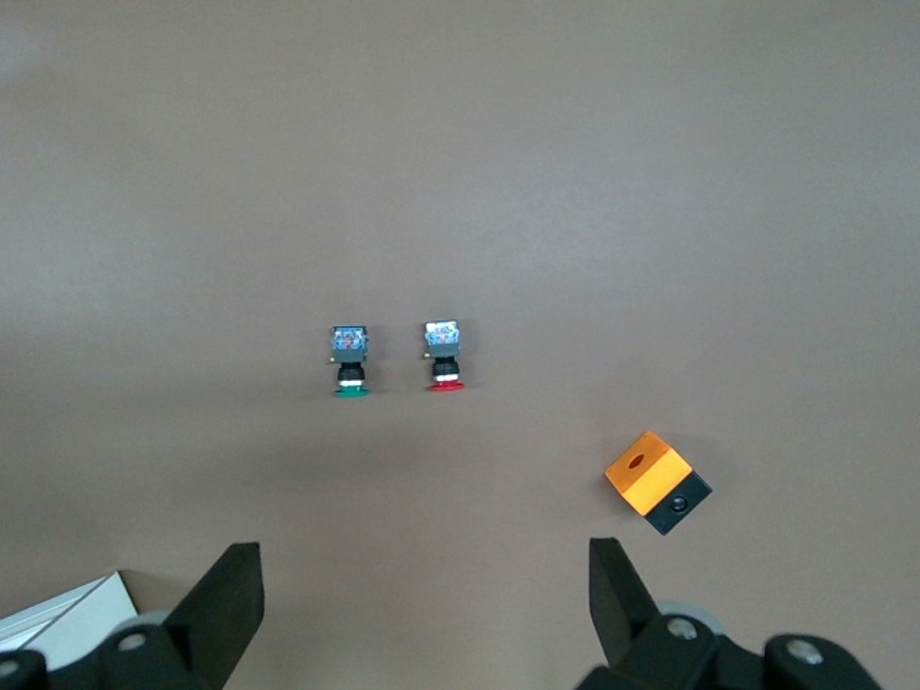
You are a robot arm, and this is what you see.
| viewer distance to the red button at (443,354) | 0.604 m. |
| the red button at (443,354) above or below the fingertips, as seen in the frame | Above. |
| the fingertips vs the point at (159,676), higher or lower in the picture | Higher. |
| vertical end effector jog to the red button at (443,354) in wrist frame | Up: 0.001 m. |
